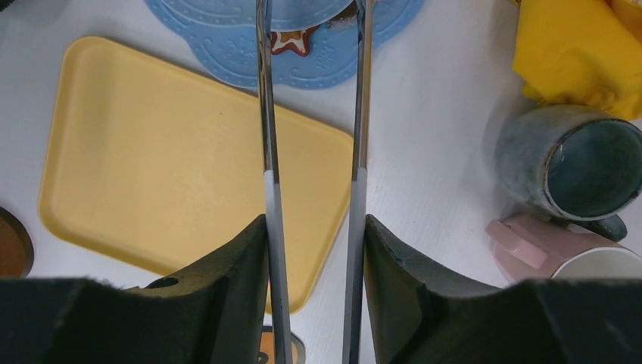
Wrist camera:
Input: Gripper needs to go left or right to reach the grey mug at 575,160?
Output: right
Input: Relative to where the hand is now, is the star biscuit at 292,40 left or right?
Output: left
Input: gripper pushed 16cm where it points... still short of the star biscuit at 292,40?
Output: yes
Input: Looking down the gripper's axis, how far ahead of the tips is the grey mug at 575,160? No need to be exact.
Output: 0.13m
